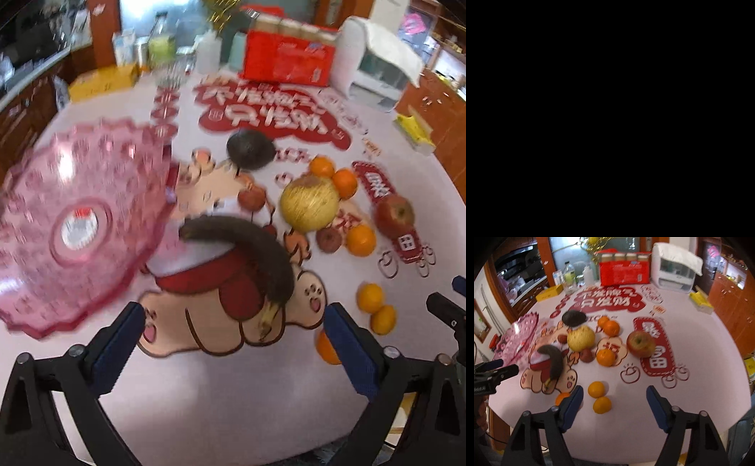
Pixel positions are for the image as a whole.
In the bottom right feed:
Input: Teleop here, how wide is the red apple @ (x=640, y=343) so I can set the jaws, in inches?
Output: 2.5 inches
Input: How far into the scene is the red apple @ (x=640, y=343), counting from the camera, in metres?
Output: 0.216 metres
